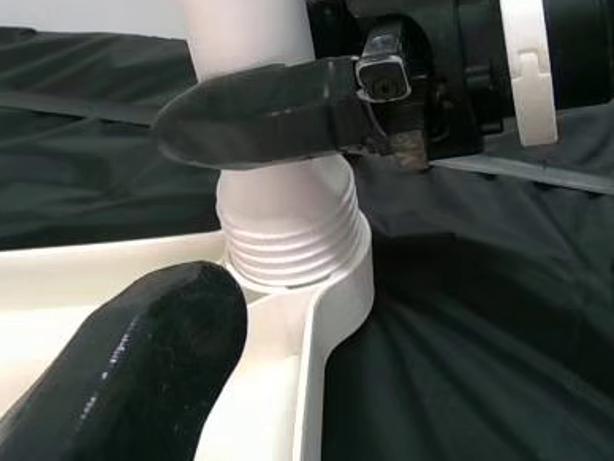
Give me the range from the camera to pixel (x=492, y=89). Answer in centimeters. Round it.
approx. 17 centimeters

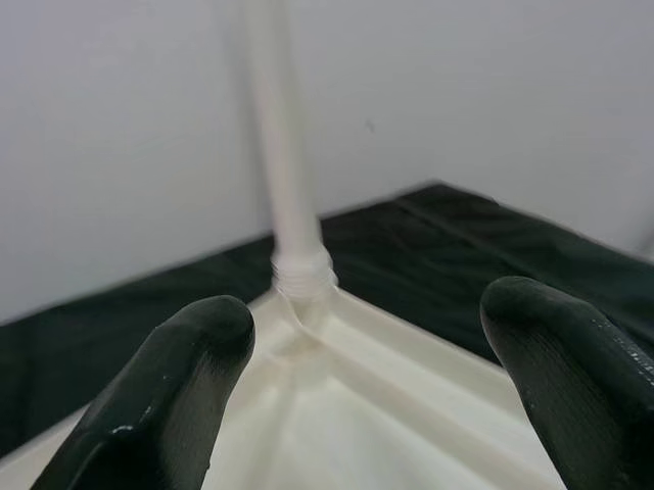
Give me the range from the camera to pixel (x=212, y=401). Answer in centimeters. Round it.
approx. 8 centimeters

